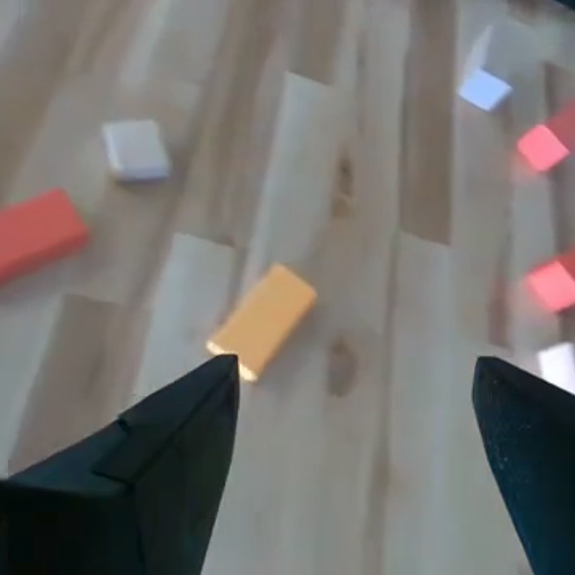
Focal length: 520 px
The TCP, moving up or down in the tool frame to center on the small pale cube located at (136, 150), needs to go 1.2 in up.
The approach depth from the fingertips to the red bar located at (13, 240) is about 5.8 in.
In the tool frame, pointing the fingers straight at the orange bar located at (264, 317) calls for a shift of 1.6 in left and 2.0 in down.
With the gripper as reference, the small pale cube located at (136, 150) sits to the left.
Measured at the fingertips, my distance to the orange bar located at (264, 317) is 6.7 in.
